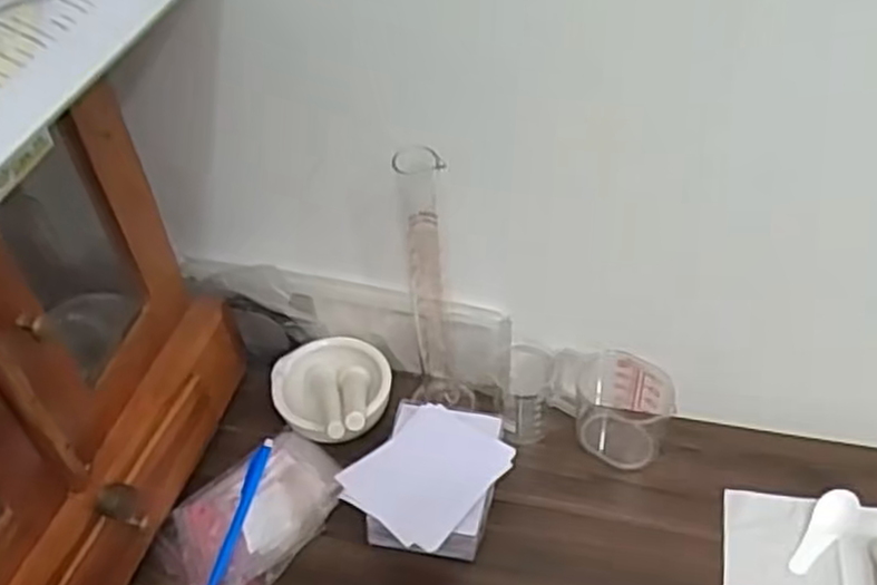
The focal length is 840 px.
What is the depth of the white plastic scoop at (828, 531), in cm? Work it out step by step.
Edges: (845, 489), (802, 575)
Physical span ~ 7.2 cm
Apparent span = sqrt((845 - 802)**2 + (575 - 489)**2) = 96 px
Distance = focal length * physical span / apparent span = 840 * 7.2 / 96 = 63.0 cm
